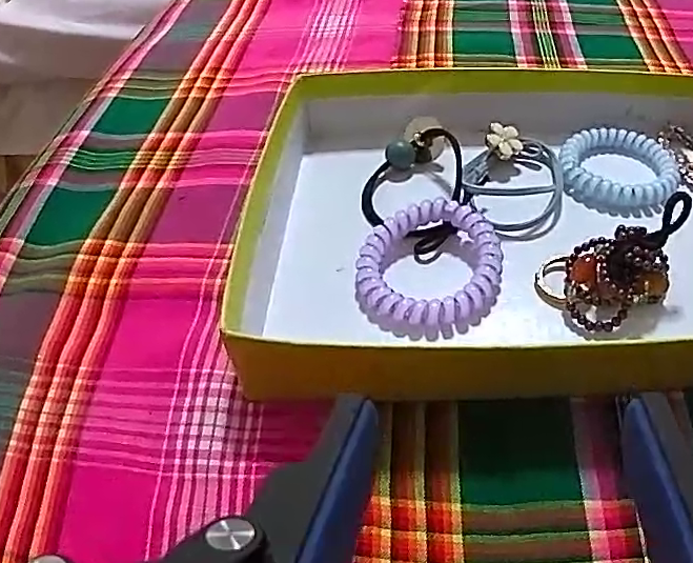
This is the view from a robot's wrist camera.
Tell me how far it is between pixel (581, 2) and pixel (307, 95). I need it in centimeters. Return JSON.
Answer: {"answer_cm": 22.3}
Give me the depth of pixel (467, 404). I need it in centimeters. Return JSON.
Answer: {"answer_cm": 20.4}
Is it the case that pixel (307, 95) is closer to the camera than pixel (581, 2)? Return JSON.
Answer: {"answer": true}
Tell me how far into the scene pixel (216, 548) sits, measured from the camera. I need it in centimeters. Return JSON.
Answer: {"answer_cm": 8.1}
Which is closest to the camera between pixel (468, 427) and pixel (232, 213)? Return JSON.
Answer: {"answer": "pixel (468, 427)"}
